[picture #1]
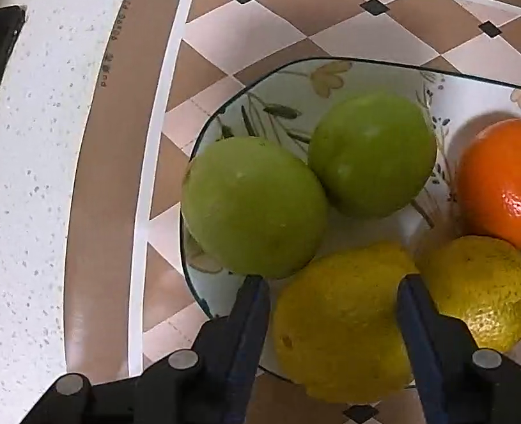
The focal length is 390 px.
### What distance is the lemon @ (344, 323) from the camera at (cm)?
12.2 cm

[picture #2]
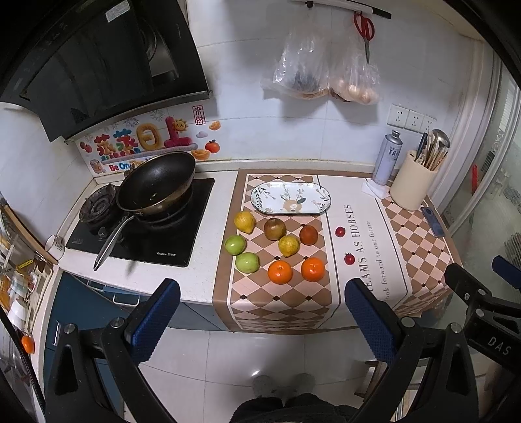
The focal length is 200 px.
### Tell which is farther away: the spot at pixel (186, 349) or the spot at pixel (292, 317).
The spot at pixel (186, 349)

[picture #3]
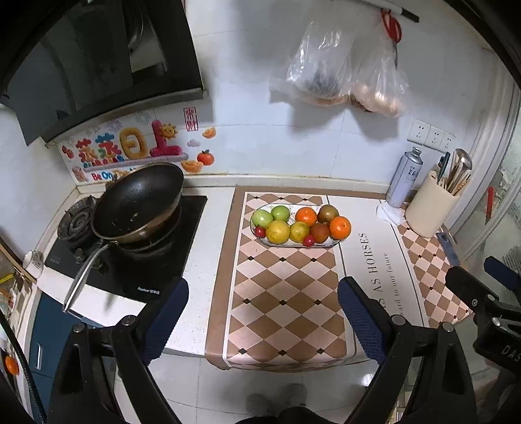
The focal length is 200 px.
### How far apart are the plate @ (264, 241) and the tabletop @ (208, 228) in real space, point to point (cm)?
17.9 cm

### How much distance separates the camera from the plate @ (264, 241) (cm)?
52.6 cm

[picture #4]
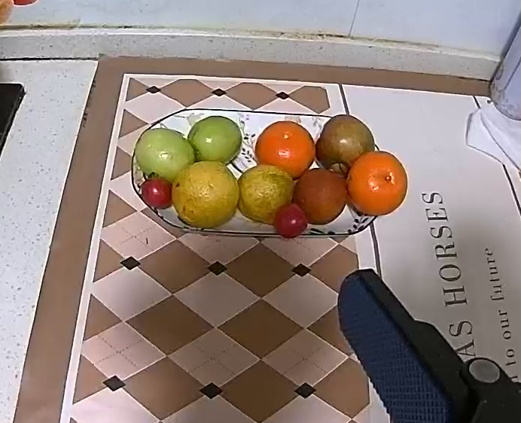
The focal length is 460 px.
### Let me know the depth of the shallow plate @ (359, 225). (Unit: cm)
46.3 cm

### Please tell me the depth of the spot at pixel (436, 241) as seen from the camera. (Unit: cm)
49.6 cm

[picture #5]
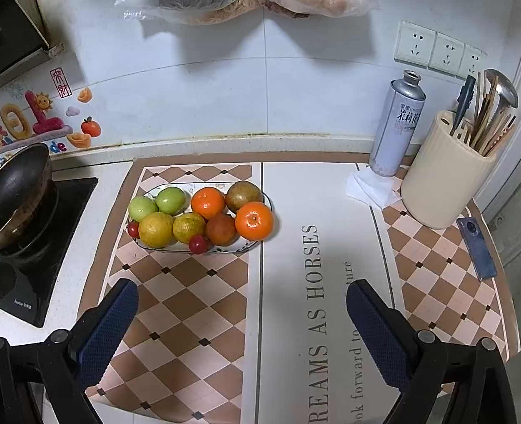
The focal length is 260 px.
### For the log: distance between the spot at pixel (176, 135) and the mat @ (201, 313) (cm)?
40.7 cm

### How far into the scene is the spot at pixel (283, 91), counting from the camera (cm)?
48.5 cm

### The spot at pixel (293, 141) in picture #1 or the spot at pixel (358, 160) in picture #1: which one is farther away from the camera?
The spot at pixel (293, 141) in picture #1

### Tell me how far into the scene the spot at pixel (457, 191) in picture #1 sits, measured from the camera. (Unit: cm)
17.4 cm

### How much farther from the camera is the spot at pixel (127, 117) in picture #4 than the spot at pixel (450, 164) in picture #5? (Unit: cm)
17.4 cm

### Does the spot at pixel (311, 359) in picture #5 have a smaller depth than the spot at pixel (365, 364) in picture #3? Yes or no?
Yes

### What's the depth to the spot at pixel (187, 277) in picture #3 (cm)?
47.2 cm

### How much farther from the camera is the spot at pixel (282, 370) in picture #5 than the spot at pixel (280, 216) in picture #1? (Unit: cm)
18.1 cm

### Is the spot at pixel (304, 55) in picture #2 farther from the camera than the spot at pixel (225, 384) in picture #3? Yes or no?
No

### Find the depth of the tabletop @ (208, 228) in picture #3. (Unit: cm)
58.4 cm

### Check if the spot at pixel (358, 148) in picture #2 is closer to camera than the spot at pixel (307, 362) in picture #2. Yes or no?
Yes

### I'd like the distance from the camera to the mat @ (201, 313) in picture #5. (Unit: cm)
37.7 cm

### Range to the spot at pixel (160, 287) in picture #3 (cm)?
44.3 cm

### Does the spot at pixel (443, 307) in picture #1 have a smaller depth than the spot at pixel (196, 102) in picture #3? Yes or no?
Yes

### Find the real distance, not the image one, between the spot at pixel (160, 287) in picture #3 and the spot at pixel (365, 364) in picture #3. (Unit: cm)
122.8 cm

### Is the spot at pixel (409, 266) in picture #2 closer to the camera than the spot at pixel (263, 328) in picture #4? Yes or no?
No

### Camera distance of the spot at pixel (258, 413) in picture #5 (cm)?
28.1 cm

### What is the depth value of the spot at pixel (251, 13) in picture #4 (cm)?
55.4 cm

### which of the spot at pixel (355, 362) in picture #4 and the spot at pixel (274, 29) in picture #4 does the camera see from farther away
The spot at pixel (274, 29) in picture #4

